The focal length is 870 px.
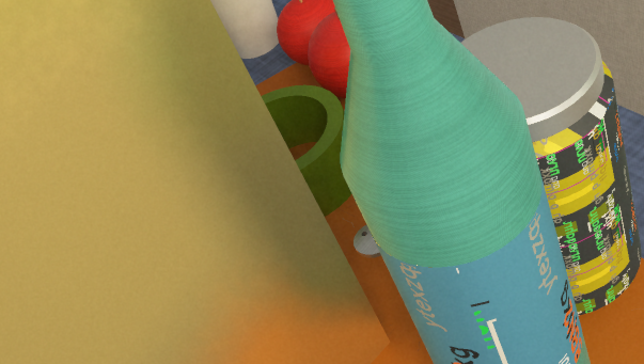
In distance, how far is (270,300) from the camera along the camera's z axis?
0.43 m

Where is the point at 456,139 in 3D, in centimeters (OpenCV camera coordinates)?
(4.8, -1.5, 31.1)

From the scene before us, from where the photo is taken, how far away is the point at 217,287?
0.41 meters

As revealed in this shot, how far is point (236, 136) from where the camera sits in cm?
38.4

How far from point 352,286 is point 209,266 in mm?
103

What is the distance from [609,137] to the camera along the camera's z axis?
407 millimetres

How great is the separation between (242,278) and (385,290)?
150 mm

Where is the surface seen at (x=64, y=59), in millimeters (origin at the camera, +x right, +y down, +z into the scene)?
(-94, -45, 318)

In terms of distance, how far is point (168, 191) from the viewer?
369 millimetres

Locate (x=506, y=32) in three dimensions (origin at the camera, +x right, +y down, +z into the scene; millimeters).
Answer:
(92, -75, 432)

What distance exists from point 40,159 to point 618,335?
12.32 inches

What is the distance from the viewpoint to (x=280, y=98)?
0.64 m

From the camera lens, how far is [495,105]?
12.57 inches

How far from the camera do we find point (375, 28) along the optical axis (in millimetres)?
292

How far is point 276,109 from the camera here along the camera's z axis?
64.7 centimetres

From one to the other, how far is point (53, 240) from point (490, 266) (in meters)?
0.17
